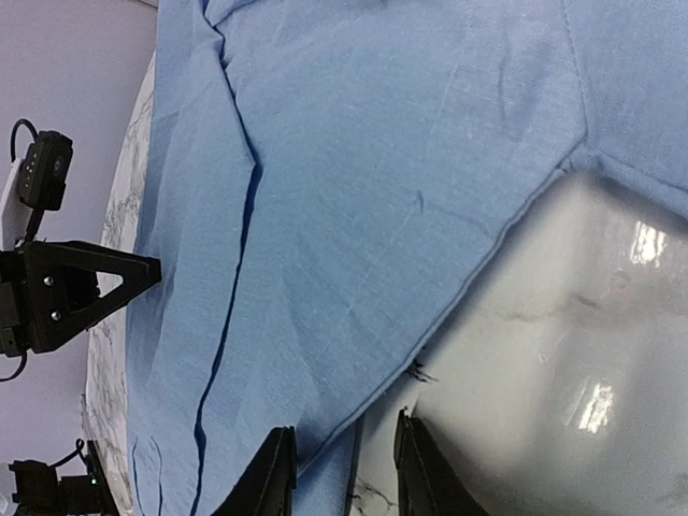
[request] What's the z-distance of the hem seen at [423, 337] from the camera?
[reply] 0.094 m.
[request] What's the depth to point [335, 185]?
[reply] 0.126 m.
[request] Depth of point [427, 181] from the viewer?
[reply] 0.099 m.
[request] What's the camera's distance to point [314, 475]?
[reply] 0.112 m.
